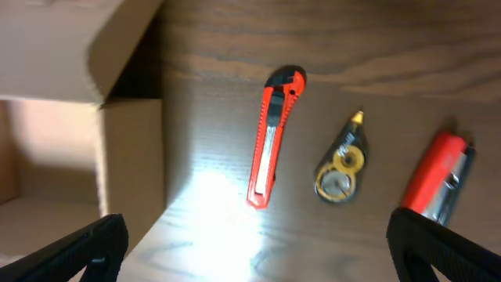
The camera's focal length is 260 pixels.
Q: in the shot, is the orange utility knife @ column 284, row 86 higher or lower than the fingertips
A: In the shot, the orange utility knife @ column 284, row 86 appears higher than the fingertips.
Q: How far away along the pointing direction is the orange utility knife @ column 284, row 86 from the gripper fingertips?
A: The orange utility knife @ column 284, row 86 is 0.172 meters ahead.
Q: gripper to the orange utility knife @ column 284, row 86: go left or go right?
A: Right, no doubt.
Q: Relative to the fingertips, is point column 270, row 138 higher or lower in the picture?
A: In the picture, point column 270, row 138 appears higher than the fingertips.
